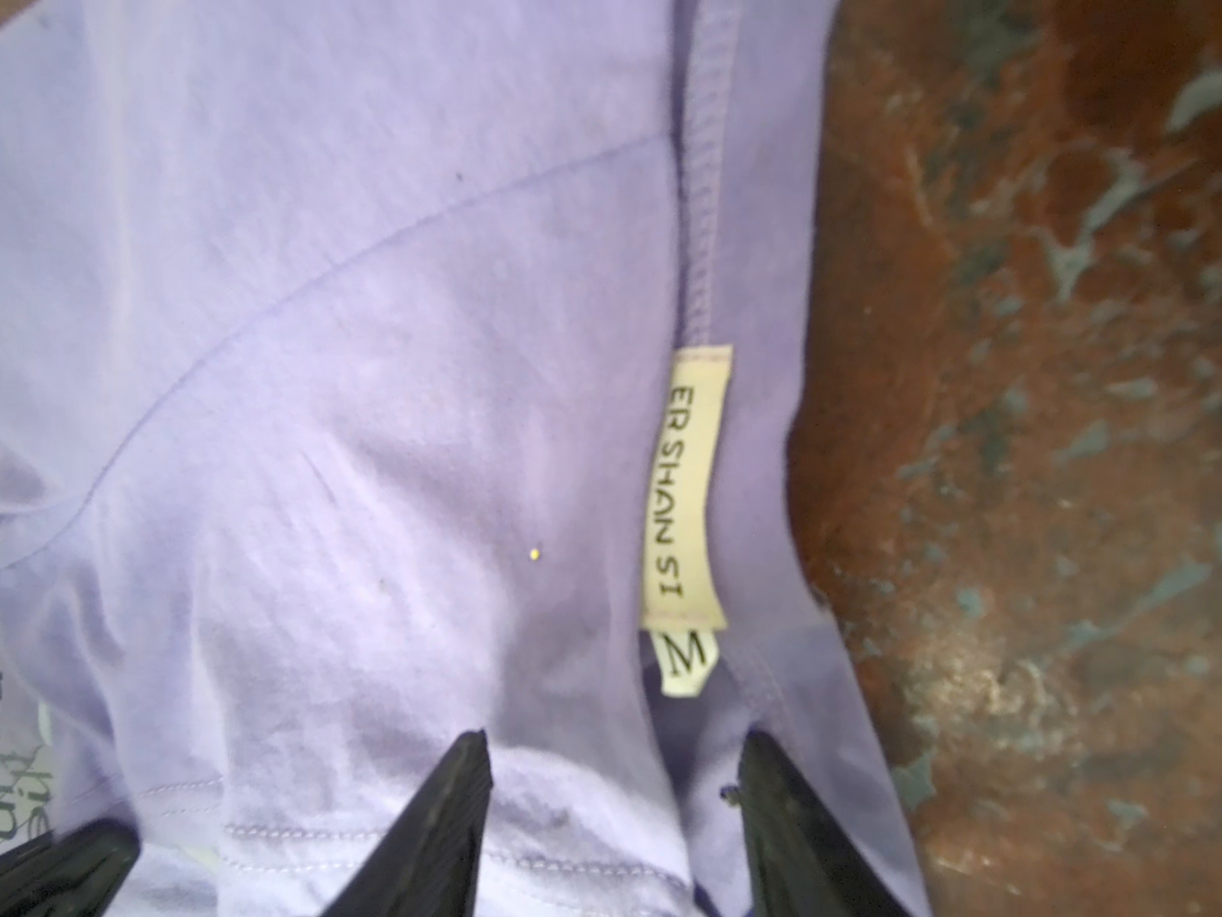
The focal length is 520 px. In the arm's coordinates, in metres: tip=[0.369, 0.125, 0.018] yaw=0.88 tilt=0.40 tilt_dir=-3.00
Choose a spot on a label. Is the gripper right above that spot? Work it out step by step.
Label: at (686, 484)
Going straight down, the gripper lands at: (609, 740)
Error right in the picture ≈ 0.013 m
Error up in the picture ≈ 0.048 m
Picture right, in the arm's axes = (cos(yaw), sin(yaw)) = (cos(0.88), sin(0.88)) = (0.637, 0.771)
Picture up, in the arm's axes = (-sin(yaw), cos(yaw)) = (-0.771, 0.637)
Move = error right · picture right + error up · picture up = 0.013 · (0.637, 0.771) + 0.048 · (-0.771, 0.637) = (-0.029, 0.041) m
Target = tip + move = (0.369, 0.125) + (-0.029, 0.041) = (0.340, 0.166) m
Length of the move = √((-0.029)² + 0.041²) = 0.050 m
Lined up (within 0.02 m)? 0.050 ≥ 0.02, so no
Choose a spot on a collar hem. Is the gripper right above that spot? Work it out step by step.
Collar hem: at (704, 199)
Going straight down, the gripper lands at: (609, 740)
Error right in the picture ≈ 0.015 m
Error up in the picture ≈ 0.089 m
Picture right, in the arm's axes = (cos(yaw), sin(yaw)) = (cos(0.88), sin(0.88)) = (0.637, 0.771)
Picture up, in the arm's axes = (-sin(yaw), cos(yaw)) = (-0.771, 0.637)
Move = error right · picture right + error up · picture up = 0.015 · (0.637, 0.771) + 0.089 · (-0.771, 0.637) = (-0.059, 0.068) m
Target = tip + move = (0.369, 0.125) + (-0.059, 0.068) = (0.310, 0.193) m
Length of the move = √((-0.059)² + 0.068²) = 0.090 m
Lined up (within 0.02 m)? 0.090 ≥ 0.02, so no
